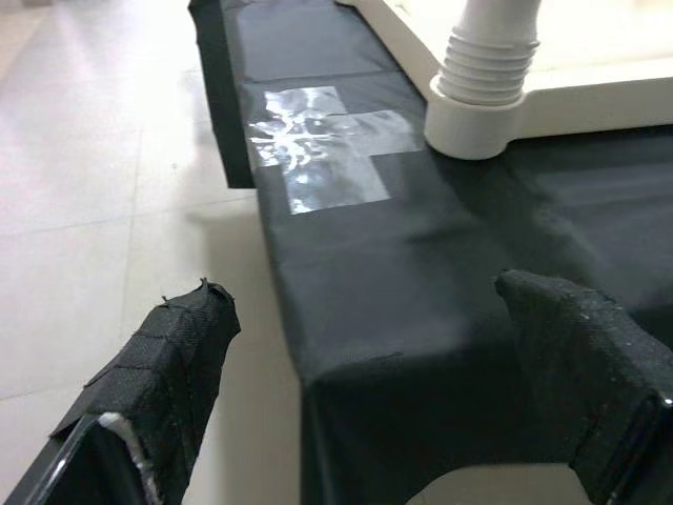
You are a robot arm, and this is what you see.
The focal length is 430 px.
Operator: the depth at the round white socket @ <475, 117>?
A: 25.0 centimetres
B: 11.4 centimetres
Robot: A
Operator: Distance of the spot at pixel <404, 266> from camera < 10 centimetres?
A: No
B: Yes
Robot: A
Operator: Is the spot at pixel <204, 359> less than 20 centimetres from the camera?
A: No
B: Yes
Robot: B
